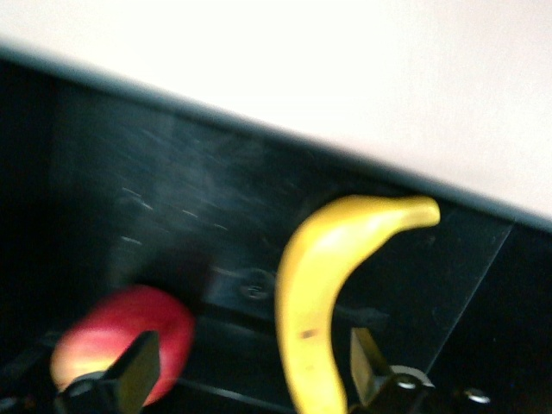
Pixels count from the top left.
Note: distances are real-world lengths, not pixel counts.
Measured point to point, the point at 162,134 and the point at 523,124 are 22.1 centimeters apart.
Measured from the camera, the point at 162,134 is 21.2 centimeters away.
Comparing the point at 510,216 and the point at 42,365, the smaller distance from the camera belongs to the point at 510,216.
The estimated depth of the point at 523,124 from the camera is 19.9 centimeters.
